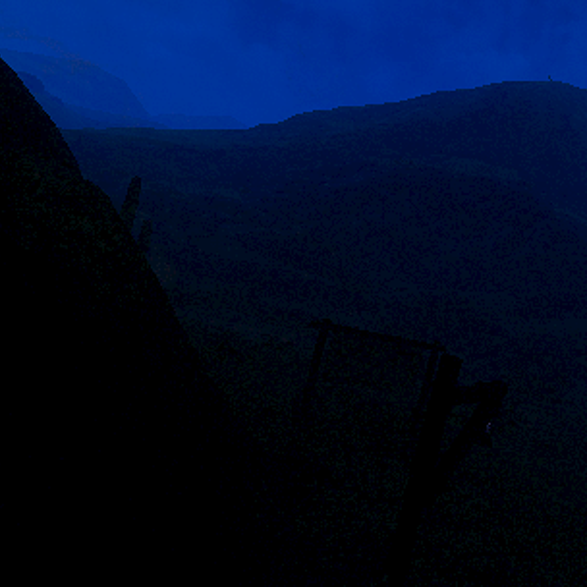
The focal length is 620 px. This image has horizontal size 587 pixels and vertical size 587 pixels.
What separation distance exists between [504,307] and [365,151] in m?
22.1

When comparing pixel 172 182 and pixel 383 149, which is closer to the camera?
pixel 172 182

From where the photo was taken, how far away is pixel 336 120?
5968 cm

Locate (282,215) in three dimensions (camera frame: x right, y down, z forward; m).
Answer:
(-0.66, -4.98, 38.65)

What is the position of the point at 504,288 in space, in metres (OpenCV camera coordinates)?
(11.55, -0.31, 33.09)

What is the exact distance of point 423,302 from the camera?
30.3 metres

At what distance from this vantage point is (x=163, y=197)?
39438mm

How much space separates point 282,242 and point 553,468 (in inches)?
858

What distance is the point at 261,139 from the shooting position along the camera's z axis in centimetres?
5762

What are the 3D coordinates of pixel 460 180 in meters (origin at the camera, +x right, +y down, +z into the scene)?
(10.81, -7.37, 38.95)

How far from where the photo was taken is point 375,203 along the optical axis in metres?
37.8

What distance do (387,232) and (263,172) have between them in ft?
52.0

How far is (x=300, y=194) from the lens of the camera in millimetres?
40667

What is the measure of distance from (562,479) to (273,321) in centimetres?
1301

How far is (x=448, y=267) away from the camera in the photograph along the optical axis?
3582 centimetres

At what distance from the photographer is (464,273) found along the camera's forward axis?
35.5 metres

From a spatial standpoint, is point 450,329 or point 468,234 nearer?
point 450,329

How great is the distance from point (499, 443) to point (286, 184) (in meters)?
30.5

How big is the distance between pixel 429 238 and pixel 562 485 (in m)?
24.2

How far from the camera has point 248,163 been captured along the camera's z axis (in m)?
50.3

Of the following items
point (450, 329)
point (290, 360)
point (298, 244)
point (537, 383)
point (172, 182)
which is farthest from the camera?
point (172, 182)

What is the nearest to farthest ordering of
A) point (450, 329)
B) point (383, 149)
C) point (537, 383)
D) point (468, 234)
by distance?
point (537, 383) < point (450, 329) < point (468, 234) < point (383, 149)

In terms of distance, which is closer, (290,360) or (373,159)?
(290,360)
